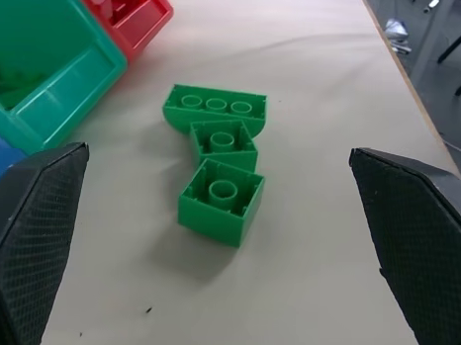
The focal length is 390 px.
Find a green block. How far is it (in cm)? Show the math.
Position in the image: (218, 206)
Edges: (205, 235), (233, 167)
Size in pixels = √((233 - 205)² + (235 - 167)²) = 74 px
Physical size ≈ 3.6 cm
Depth = focal length · physical size / size in pixels = 390 · 3.6 / 74 = 19.0 cm
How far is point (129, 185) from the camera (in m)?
0.212
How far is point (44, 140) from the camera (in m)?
0.189
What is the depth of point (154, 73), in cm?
31.9
